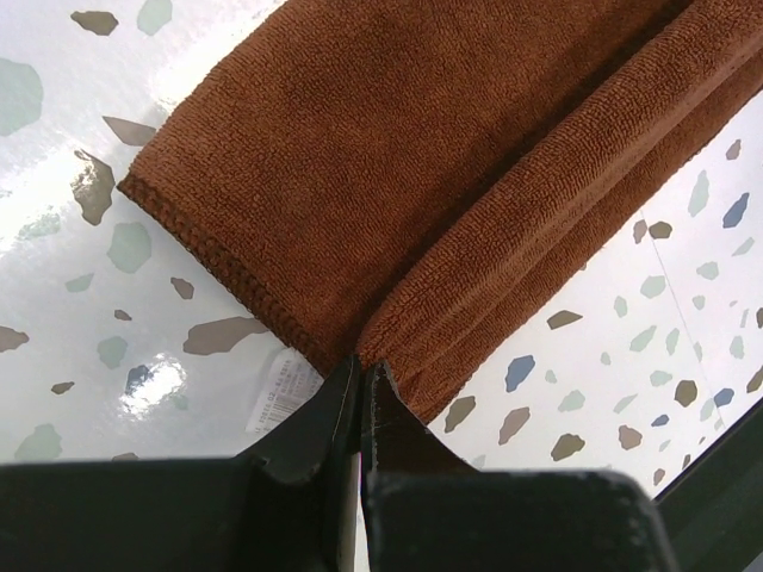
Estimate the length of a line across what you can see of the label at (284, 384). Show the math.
Physical size: about 3.0 cm
Edges: (248, 421), (307, 362)
Size in the image = sqrt((307 - 248)^2 + (421 - 362)^2) = 83 px
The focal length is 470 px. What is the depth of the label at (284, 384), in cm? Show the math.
Distance = focal length * physical size / size in the image = 470 * 3.0 / 83 = 17.0 cm
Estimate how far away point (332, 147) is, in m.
0.15
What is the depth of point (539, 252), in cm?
16.6
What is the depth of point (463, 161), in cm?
16.0
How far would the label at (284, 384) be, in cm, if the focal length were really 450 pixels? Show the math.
Distance = focal length * physical size / size in the image = 450 * 3.0 / 83 = 16.3 cm
